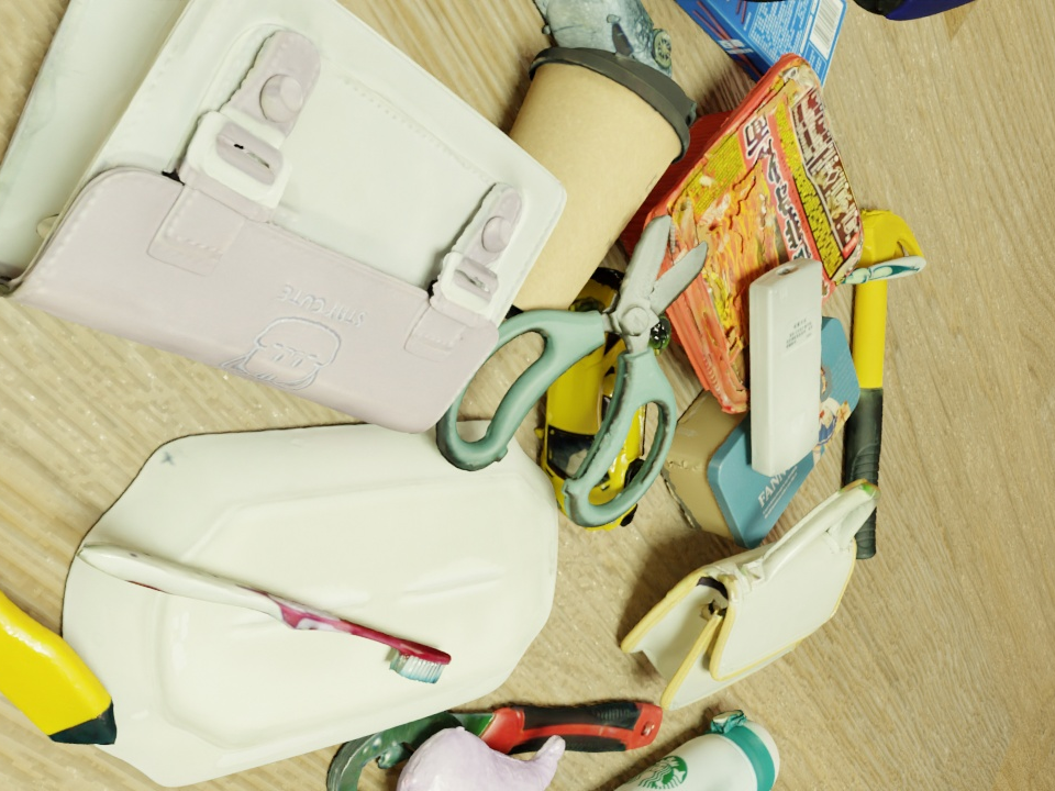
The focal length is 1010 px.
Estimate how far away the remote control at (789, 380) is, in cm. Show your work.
Edge pixels: (784, 263), (784, 472)
Actual size across the view ~ 13.1 cm
Apparent size = 472 - 263 = 209 px
Distance from the camera = focal length * actual size / apparent size = 1010 * 13.1 / 209 = 63.3 cm
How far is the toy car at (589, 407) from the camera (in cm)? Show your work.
Edge pixels: (612, 268), (564, 513)
Actual size across the view ~ 14.2 cm
Apparent size = sqrt((612 - 564)**2 + (513 - 268)**2) = 250 px
Distance from the camera = focal length * actual size / apparent size = 1010 * 14.2 / 250 = 57.4 cm
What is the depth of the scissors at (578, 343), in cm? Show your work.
Edge pixels: (655, 219), (499, 460)
Actual size across the view ~ 14.3 cm
Apparent size = sqrt((655 - 499)**2 + (460 - 219)**2) = 287 px
Distance from the camera = focal length * actual size / apparent size = 1010 * 14.3 / 287 = 50.3 cm
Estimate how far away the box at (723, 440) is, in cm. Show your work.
Edge pixels: (838, 319), (694, 526)
Actual size across the view ~ 17.9 cm
Apparent size = sqrt((838 - 694)**2 + (526 - 319)**2) = 252 px
Distance from the camera = focal length * actual size / apparent size = 1010 * 17.9 / 252 = 71.7 cm
